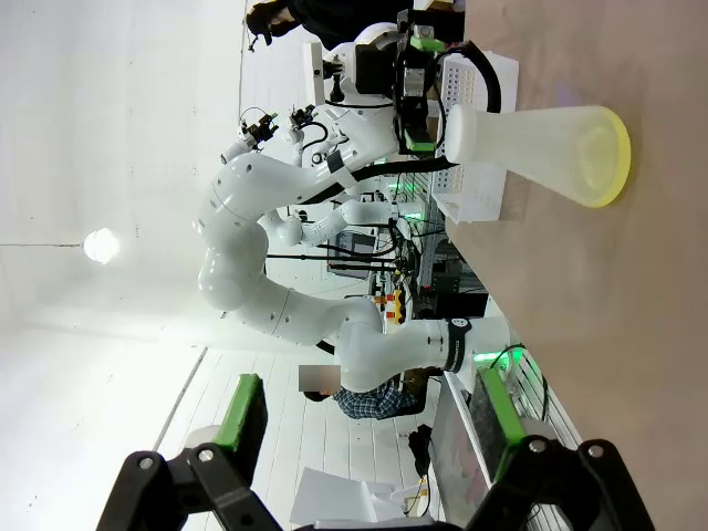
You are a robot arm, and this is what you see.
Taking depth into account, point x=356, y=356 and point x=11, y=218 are 4.86 m apart.
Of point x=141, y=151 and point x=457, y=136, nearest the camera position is point x=457, y=136.
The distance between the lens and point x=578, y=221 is 0.40 m.
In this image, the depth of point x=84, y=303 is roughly 4.00 m.
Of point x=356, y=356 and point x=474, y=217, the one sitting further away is point x=356, y=356.
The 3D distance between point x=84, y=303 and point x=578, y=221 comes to 5.02 m.
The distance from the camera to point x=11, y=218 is 3.39 m.
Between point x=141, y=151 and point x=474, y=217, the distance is 4.56 m.
